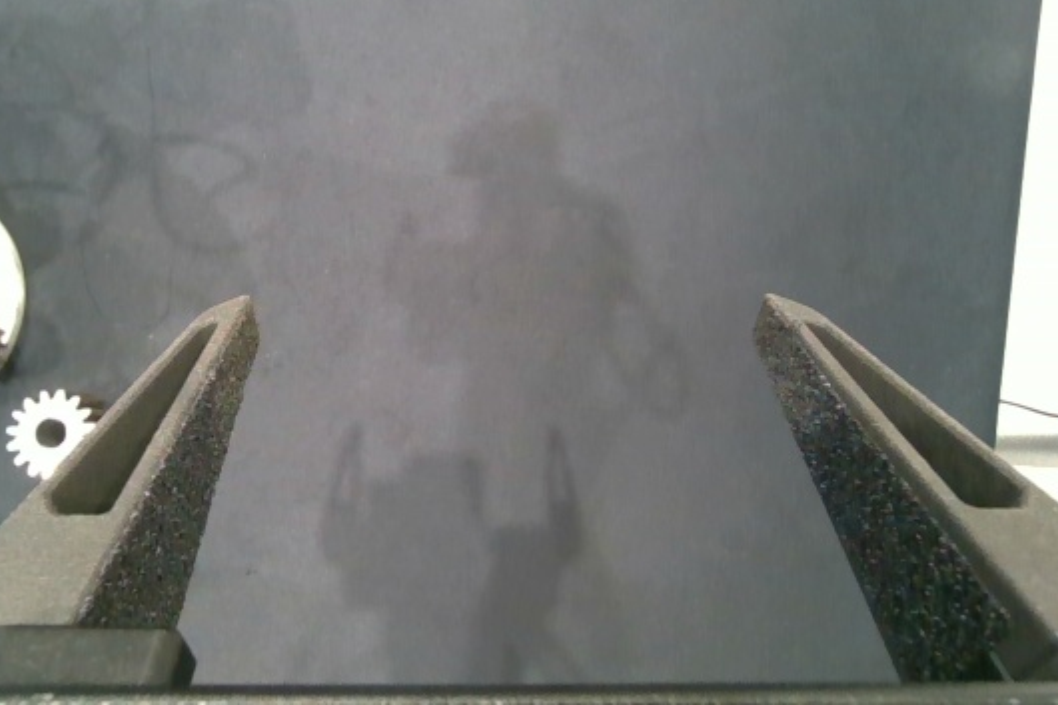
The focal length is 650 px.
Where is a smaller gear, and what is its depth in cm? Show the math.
Location: (52, 418)
Opposite edges: (16, 464), (74, 395)
Size in the image = sqrt((74 - 16)^2 + (464 - 395)^2) = 90 px
Physical size ≈ 4.1 cm
Distance = focal length * physical size / size in the image = 650 * 4.1 / 90 = 29.6 cm
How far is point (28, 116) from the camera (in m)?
0.36
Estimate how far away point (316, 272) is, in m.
0.35
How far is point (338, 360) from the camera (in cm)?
34.6
